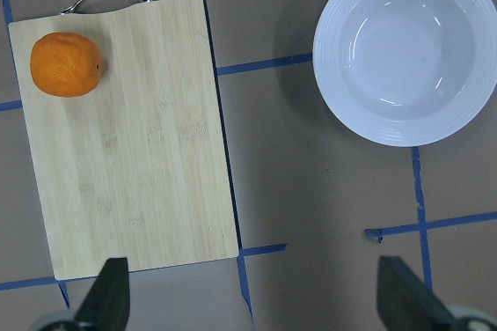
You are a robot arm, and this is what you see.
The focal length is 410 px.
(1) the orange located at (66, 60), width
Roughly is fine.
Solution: approx. 3 inches
